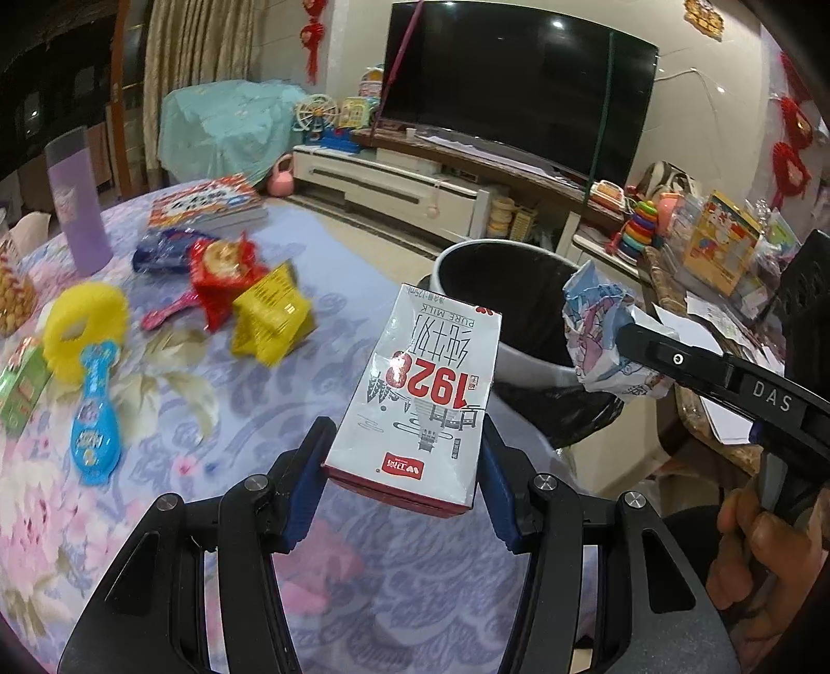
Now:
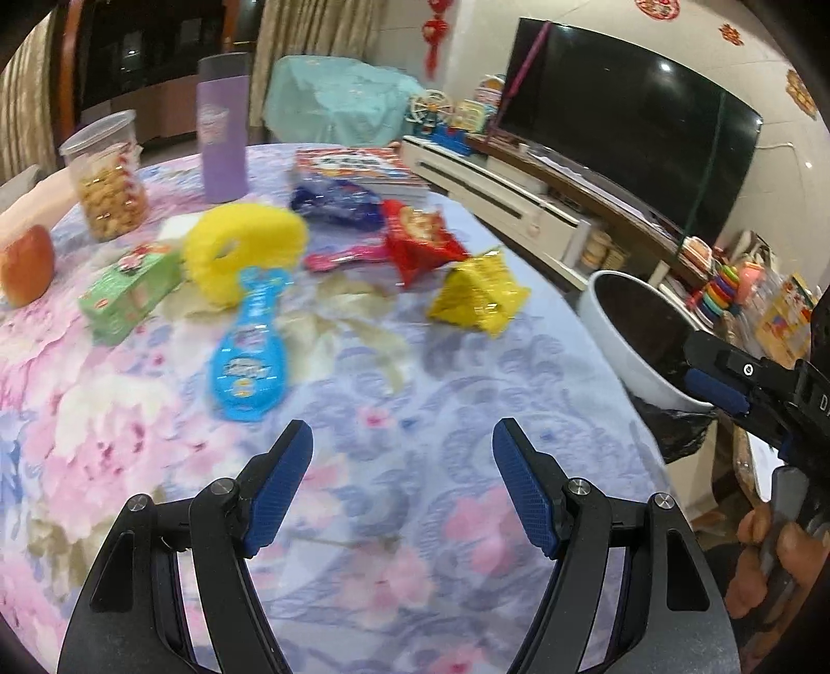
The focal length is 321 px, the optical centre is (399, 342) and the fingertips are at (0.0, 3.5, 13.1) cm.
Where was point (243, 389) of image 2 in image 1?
[89, 458]
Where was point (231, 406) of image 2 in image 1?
[87, 474]
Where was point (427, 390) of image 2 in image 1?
[232, 430]
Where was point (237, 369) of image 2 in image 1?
[84, 442]
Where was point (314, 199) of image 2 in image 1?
[148, 257]
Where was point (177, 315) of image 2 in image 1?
[52, 400]
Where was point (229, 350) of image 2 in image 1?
[78, 426]
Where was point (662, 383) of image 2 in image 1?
[526, 361]
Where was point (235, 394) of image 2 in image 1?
[85, 463]
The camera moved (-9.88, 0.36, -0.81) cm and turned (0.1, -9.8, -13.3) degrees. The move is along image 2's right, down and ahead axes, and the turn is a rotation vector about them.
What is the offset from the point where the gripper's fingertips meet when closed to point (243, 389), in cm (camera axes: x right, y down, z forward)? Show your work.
Match in image 1: (89, 458)
Lens distortion: too large to triangulate
Depth by eye ≈ 15.8 cm
Right of the camera ≈ -8.5 cm
Down from the camera ≈ 2.5 cm
Offset = (right, down, depth) − fingertips = (-8.5, 2.5, 15.8) − (0.0, 3.5, 13.1) = (-8.5, -1.0, 2.7) cm
Is that point where the fingertips would close? no
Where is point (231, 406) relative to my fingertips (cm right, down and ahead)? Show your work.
Match in image 1: (87, 474)
Lens distortion: too large to triangulate
Depth by eye ≈ 15.5 cm
Right of the camera ≈ -9.1 cm
Down from the camera ≈ 3.5 cm
Offset = (right, down, depth) − fingertips = (-9.1, 3.5, 15.5) − (0.0, 3.5, 13.1) = (-9.1, 0.0, 2.4) cm
Is that point where the fingertips would close? no
